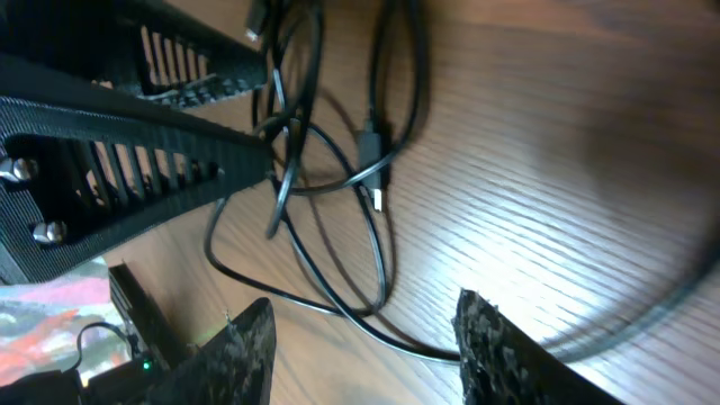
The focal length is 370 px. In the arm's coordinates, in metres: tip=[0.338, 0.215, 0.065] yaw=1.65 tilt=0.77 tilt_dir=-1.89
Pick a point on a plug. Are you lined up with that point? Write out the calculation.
Plug: at (371, 140)
Spot straight below the gripper: (480, 264)
Offset right in the picture ≈ -0.050 m
Offset up in the picture ≈ 0.051 m
Picture right, in the arm's axes = (cos(yaw), sin(yaw)) = (cos(1.65), sin(1.65)) = (-0.079, 0.997)
Picture up, in the arm's axes = (-sin(yaw), cos(yaw)) = (-0.997, -0.079)
Move = offset right · picture right + offset up · picture up = -0.050 · (-0.079, 0.997) + 0.051 · (-0.997, -0.079) = (-0.047, -0.054) m
New position = tip + move = (0.338, 0.215) + (-0.047, -0.054) = (0.291, 0.161) m
Length of the move = √((-0.047)² + (-0.054)²) = 0.072 m
Lined up (within 0.02 m)? 0.072 ≥ 0.02, so no
